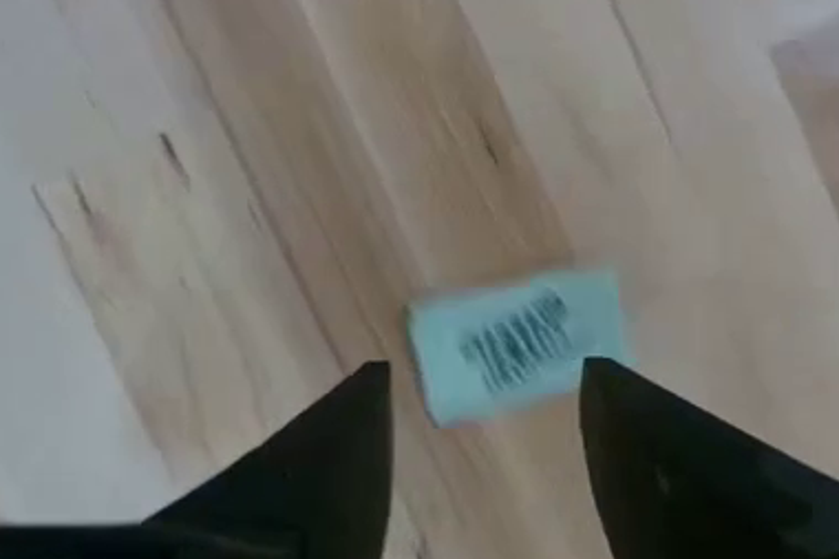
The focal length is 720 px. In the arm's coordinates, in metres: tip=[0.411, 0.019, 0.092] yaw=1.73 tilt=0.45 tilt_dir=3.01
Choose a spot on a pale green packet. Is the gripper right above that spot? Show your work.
Pale green packet: pixel (504, 339)
Going straight down, the gripper lands at: (420, 362)
Error right in the picture ≈ 0.025 m
Error up in the picture ≈ 0.006 m
Picture right, in the arm's axes = (cos(yaw), sin(yaw)) = (cos(1.73), sin(1.73)) = (-0.159, 0.987)
Picture up, in the arm's axes = (-sin(yaw), cos(yaw)) = (-0.987, -0.159)
Move = error right * picture right + error up * picture up = 0.025 * (-0.159, 0.987) + 0.006 * (-0.987, -0.159) = (-0.010, 0.024) m
Goal = tip + move = (0.411, 0.019) + (-0.010, 0.024) = (0.401, 0.043) m
Distance to move = sqrt((-0.010)^2 + 0.024^2) = 0.026 m
Lined up (within 0.02 m)? 0.026 >= 0.02, so no
